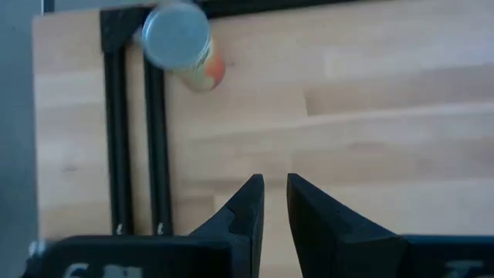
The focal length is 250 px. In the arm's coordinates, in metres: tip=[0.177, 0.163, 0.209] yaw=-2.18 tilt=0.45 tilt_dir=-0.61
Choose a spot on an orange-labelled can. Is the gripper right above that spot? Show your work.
Orange-labelled can: pixel (179, 38)
Spot straight below the gripper: (257, 173)
Error right in the image ≈ -0.079 m
Error up in the image ≈ 0.135 m
Image right, in the arm's axes = (cos(yaw), sin(yaw)) = (cos(-2.18), sin(-2.18)) = (-0.572, -0.820)
Image up, in the arm's axes = (-sin(yaw), cos(yaw)) = (0.820, -0.572)
Move = error right × image right + error up × image up = -0.079 × (-0.572, -0.820) + 0.135 × (0.820, -0.572) = (0.156, -0.012) m
Goal = tip + move = (0.177, 0.163) + (0.156, -0.012) = (0.333, 0.151) m
Length of the move = √(0.156² + (-0.012)²) = 0.156 m
Lined up (within 0.02 m)? 0.156 ≥ 0.02, so no
